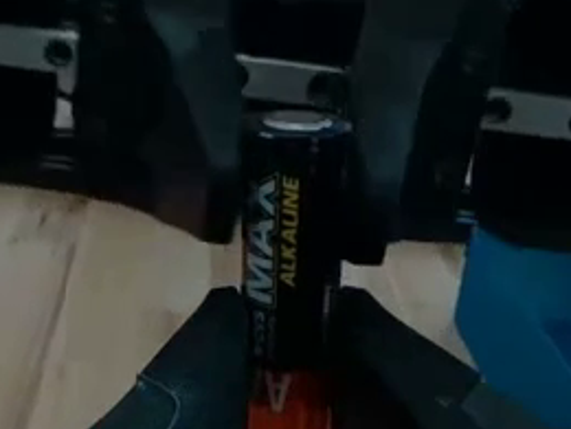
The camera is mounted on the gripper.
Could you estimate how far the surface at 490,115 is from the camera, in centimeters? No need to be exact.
I'd estimate 17 centimeters.

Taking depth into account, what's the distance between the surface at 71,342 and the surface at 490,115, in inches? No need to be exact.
Straight line: 12 inches.

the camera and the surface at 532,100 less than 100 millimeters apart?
no

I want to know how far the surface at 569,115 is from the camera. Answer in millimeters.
Looks like 167 millimeters.

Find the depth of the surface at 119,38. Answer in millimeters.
Estimated at 141 millimeters.

